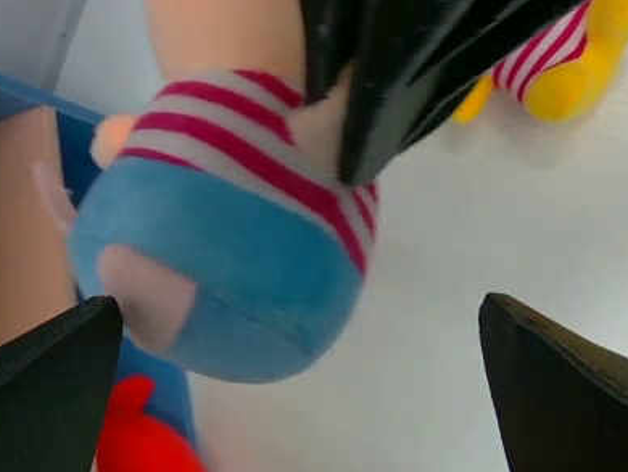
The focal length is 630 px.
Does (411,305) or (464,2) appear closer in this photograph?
(464,2)

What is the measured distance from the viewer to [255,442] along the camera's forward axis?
52.9 cm

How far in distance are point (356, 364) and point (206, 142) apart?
38.1cm

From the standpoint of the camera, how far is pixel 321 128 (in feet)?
0.458

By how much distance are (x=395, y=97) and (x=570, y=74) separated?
32.1cm

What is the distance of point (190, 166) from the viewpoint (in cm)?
14.8

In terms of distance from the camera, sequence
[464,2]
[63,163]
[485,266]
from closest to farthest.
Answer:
1. [464,2]
2. [485,266]
3. [63,163]

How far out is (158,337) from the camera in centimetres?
14.6

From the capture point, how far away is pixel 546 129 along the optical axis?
1.535ft

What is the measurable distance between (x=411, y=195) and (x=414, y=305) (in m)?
0.086

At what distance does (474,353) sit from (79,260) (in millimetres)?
370

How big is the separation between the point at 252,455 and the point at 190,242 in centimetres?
42.9

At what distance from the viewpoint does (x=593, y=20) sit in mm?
400

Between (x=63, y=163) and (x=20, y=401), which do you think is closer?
(x=20, y=401)

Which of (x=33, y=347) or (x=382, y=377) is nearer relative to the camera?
(x=33, y=347)

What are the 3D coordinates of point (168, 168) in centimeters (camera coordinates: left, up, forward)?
(3.5, 1.6, 14.9)

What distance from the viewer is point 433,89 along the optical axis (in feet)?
0.471

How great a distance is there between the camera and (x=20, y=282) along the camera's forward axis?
45.3 cm

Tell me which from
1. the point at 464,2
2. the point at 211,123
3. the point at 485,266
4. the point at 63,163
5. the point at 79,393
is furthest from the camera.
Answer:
the point at 63,163

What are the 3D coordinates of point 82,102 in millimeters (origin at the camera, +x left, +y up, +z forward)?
(235, 136, 628)

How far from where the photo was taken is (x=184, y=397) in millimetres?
550

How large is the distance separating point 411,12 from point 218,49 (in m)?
0.078

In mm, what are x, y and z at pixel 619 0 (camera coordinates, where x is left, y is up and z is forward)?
(-188, 145, 391)
